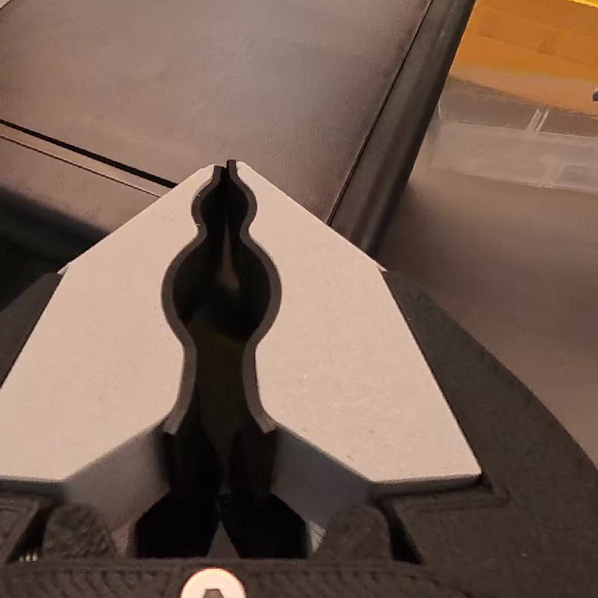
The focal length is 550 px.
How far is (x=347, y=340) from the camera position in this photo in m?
0.086

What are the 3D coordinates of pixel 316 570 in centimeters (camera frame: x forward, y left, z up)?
(5.8, -0.1, -2.5)

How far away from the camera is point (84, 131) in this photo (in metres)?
0.156

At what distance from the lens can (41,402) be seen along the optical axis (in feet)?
0.238

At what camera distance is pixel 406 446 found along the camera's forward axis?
0.073 metres

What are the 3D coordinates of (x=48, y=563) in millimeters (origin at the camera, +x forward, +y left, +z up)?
(55, 25, -25)

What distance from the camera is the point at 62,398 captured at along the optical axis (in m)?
0.073

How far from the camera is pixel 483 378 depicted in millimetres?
83

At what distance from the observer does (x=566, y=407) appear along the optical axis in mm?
366

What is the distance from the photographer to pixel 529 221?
1.405 feet

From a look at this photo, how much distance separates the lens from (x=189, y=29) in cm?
18.2
